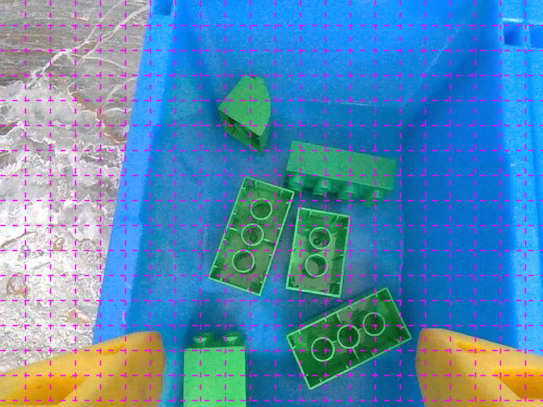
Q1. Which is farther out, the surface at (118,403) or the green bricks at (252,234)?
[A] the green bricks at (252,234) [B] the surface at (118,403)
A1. A

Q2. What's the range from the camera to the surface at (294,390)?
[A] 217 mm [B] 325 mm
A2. A

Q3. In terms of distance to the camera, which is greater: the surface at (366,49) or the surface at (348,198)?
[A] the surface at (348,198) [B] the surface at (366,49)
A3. A

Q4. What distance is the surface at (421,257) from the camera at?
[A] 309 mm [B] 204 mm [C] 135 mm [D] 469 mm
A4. B

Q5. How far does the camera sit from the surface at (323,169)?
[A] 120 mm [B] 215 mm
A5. B

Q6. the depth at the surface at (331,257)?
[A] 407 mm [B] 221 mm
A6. B

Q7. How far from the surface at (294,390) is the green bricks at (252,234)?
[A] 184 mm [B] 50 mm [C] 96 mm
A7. C

